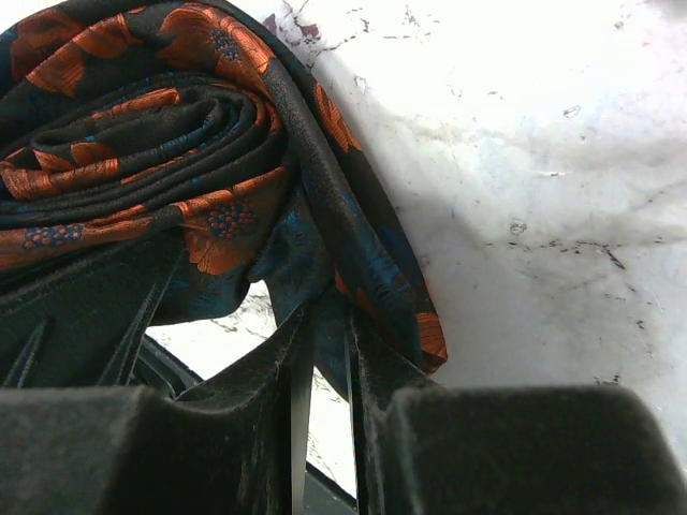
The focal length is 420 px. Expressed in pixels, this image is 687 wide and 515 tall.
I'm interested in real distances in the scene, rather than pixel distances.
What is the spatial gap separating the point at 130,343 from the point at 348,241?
0.07m

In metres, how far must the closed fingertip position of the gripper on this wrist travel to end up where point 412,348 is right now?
0.04

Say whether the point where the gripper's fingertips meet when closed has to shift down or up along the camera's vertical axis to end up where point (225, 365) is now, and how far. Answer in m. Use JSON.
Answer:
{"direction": "down", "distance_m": 0.045}

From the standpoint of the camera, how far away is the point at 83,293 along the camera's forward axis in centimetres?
10.0

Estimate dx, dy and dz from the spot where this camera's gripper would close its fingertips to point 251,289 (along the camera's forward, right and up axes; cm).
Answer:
(4.7, -3.8, 0.6)

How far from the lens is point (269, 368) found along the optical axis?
0.09m

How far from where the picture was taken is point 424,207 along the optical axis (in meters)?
0.11

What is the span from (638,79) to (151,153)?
0.10 m

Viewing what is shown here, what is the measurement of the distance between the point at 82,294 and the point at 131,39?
6.7 cm

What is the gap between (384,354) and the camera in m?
0.10

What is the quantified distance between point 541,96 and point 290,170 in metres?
0.06

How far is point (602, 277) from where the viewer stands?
0.09 m

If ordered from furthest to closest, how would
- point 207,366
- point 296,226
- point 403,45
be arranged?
point 207,366
point 296,226
point 403,45

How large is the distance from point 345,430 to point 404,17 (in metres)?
0.16

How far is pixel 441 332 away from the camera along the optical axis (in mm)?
120

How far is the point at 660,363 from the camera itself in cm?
8.8

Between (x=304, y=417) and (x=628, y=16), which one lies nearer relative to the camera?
(x=628, y=16)

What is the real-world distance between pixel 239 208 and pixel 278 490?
0.07 meters

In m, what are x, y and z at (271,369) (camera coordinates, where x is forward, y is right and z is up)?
(0.088, -0.016, -0.023)

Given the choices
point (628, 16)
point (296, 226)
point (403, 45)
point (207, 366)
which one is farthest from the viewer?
point (207, 366)

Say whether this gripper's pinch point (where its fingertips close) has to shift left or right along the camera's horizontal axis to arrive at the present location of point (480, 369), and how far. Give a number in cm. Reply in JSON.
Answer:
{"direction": "right", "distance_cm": 4.5}

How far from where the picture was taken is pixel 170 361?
34.1 centimetres

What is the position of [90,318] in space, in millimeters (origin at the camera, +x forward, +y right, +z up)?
(105, -64, -14)

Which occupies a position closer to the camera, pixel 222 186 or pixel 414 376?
pixel 414 376

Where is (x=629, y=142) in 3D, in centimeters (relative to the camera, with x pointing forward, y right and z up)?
(7.6, 5.2, 2.2)

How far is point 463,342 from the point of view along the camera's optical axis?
0.12m

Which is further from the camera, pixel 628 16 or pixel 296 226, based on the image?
pixel 296 226
